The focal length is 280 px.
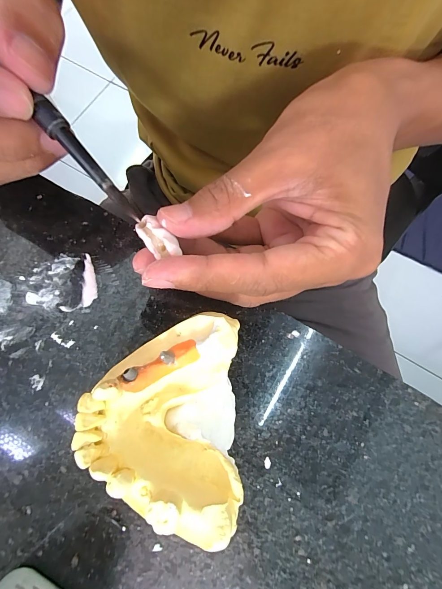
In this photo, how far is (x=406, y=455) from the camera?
122mm

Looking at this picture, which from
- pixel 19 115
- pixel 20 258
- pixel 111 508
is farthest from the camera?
pixel 20 258

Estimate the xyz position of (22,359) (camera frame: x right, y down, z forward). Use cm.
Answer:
(-9.3, 3.0, 13.2)

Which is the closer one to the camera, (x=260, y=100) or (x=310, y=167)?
(x=310, y=167)

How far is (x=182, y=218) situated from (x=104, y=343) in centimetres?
7.1

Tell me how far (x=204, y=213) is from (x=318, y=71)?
14.2 centimetres

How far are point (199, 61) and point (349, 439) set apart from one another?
252 millimetres

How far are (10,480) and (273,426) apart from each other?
114 mm

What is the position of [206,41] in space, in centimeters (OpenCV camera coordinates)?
(-0.9, -16.6, 18.5)

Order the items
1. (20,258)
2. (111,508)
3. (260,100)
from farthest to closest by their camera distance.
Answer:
1. (260,100)
2. (20,258)
3. (111,508)

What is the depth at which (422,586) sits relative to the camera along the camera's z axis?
11.0 cm

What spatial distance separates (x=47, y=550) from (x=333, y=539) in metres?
0.12

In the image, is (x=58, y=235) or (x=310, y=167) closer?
(x=310, y=167)

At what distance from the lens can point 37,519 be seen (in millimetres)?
115

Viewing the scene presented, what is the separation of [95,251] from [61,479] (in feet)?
0.34

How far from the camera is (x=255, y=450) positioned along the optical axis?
12.2 centimetres

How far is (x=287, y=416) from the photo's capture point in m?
0.13

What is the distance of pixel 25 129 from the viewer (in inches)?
3.93

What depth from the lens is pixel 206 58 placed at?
0.20 metres

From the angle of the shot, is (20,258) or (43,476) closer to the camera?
(43,476)

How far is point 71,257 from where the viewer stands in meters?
0.14

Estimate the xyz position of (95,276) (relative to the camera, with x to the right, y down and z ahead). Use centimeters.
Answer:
(-6.3, -0.9, 14.2)

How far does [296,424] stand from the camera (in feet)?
0.41
